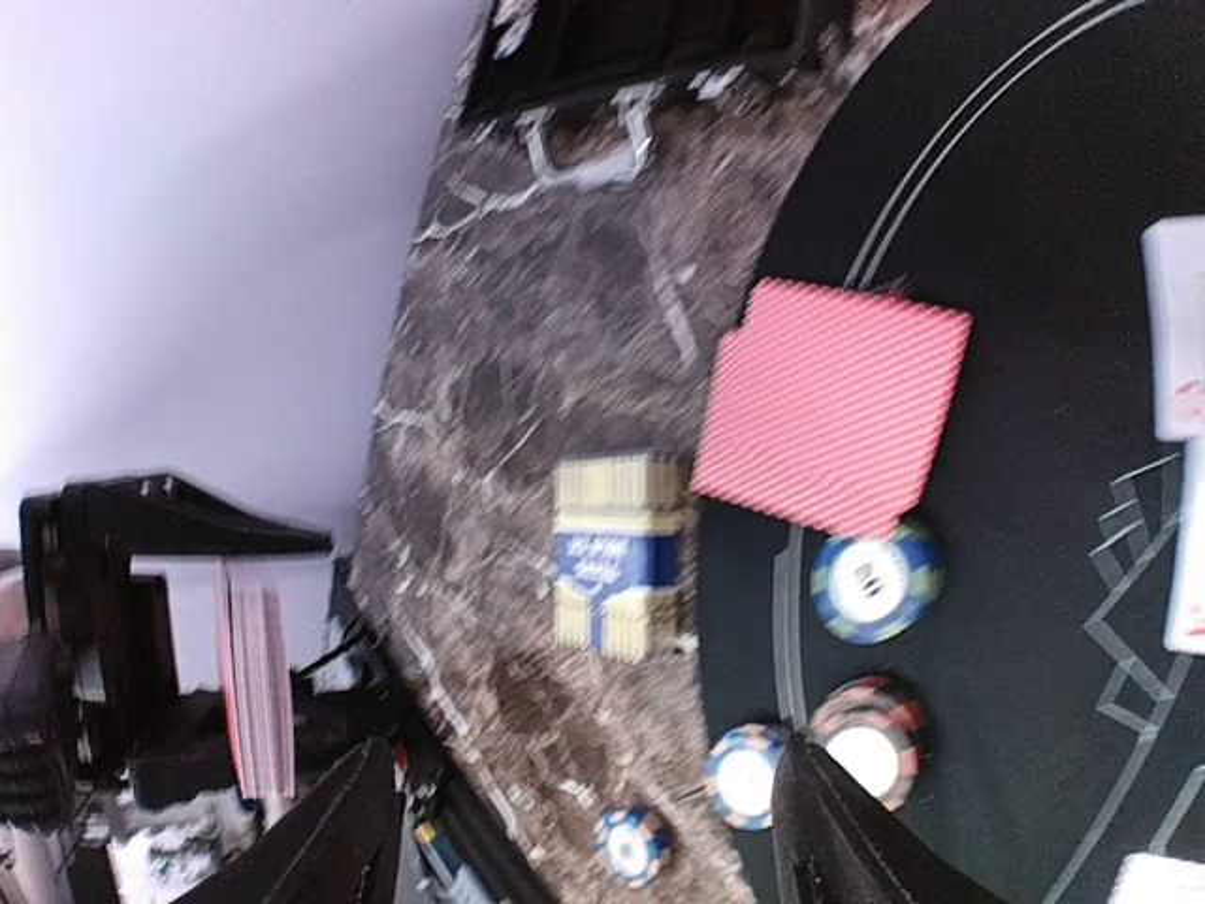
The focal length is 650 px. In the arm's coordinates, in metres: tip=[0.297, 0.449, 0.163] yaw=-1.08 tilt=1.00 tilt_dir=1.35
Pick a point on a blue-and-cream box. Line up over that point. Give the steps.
Blue-and-cream box: pixel (616, 503)
Spot straight below the gripper: (927, 648)
Error right in the image ≈ -0.134 m
Error up in the image ≈ 0.056 m
Image right, in the arm's axes = (cos(yaw), sin(yaw)) = (cos(-1.08), sin(-1.08)) = (0.471, -0.882)
Image up, in the arm's axes = (-sin(yaw), cos(yaw)) = (0.882, 0.471)
Move = error right * image right + error up * image up = -0.134 * (0.471, -0.882) + 0.056 * (0.882, 0.471) = (-0.014, 0.145) m
New position = tip + move = (0.297, 0.449) + (-0.014, 0.145) = (0.283, 0.594) m
Distance to move = sqrt((-0.014)^2 + 0.145^2) = 0.146 m
Already lined up (within 0.02 m)? 0.146 >= 0.02, so no
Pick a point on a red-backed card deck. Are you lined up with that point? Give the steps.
Red-backed card deck: pixel (835, 381)
Spot straight below the gripper: (927, 648)
Error right in the image ≈ -0.025 m
Error up in the image ≈ 0.091 m
Image right, in the arm's axes = (cos(yaw), sin(yaw)) = (cos(-1.08), sin(-1.08)) = (0.471, -0.882)
Image up, in the arm's axes = (-sin(yaw), cos(yaw)) = (0.882, 0.471)
Move = error right * image right + error up * image up = -0.025 * (0.471, -0.882) + 0.091 * (0.882, 0.471) = (0.068, 0.065) m
New position = tip + move = (0.297, 0.449) + (0.068, 0.065) = (0.365, 0.514) m
Distance to move = sqrt(0.068^2 + 0.065^2) = 0.094 m
Lined up (within 0.02 m)? 0.094 >= 0.02, so no
